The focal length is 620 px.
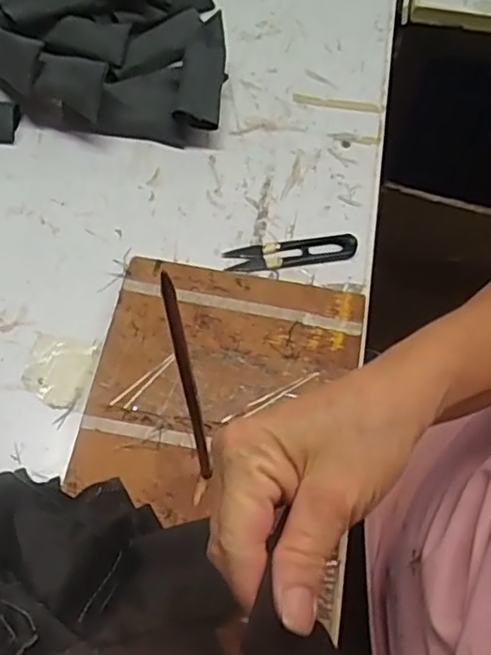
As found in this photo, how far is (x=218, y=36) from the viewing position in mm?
547

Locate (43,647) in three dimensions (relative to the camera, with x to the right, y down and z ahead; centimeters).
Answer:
(-10.9, 17.3, 32.0)

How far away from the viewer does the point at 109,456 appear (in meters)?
0.40

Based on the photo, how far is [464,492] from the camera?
0.35 m

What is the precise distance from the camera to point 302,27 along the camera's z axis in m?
0.62

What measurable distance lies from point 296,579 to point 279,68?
49.3cm

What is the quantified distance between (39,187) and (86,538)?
29.5 cm

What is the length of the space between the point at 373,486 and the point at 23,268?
1.155 feet

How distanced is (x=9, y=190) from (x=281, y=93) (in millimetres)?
252

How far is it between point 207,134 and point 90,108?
3.81 inches

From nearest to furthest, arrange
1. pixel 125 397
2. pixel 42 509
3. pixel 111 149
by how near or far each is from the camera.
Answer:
pixel 42 509 → pixel 125 397 → pixel 111 149

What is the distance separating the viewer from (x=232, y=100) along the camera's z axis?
56.9 cm

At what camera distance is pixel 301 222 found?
0.51 meters

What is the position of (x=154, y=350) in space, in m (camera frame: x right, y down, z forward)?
(-0.065, 0.017, 0.437)

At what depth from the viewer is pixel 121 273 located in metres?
0.48

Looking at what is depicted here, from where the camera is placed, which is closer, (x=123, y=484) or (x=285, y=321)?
(x=123, y=484)

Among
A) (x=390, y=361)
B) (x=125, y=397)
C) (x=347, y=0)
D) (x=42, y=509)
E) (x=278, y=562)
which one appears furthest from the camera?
(x=347, y=0)

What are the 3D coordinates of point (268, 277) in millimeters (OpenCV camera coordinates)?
(17, -36, 483)

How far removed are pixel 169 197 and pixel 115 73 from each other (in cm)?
13.9

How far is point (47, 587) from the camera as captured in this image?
0.34m

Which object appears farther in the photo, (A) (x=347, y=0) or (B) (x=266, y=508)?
(A) (x=347, y=0)

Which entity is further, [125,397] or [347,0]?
[347,0]

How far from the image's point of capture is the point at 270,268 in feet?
1.60
